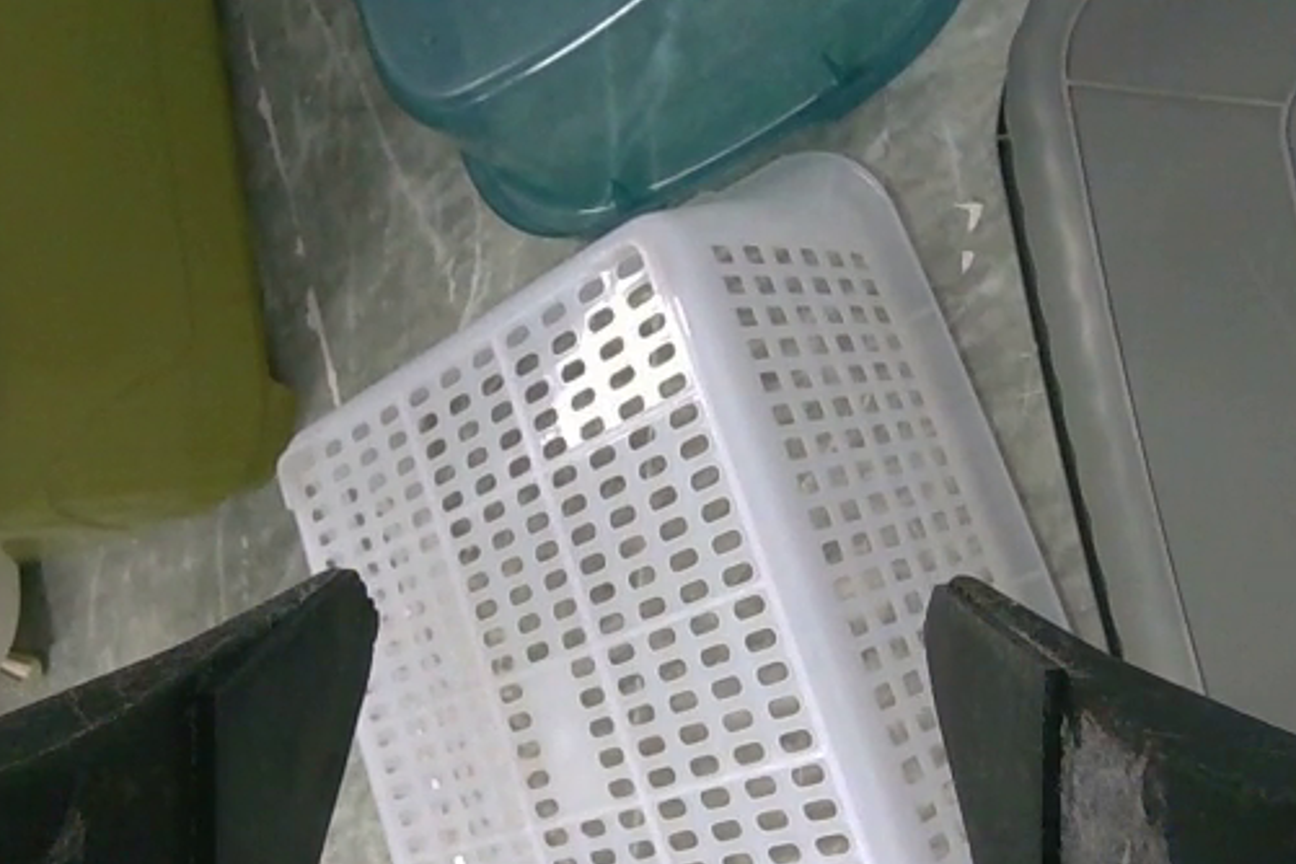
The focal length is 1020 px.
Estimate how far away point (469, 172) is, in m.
0.455
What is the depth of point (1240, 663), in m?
0.253
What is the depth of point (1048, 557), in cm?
33.7
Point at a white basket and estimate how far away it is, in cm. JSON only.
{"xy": [653, 518], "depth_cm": 29.6}
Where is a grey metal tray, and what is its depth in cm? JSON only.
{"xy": [1250, 143], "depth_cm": 24.9}
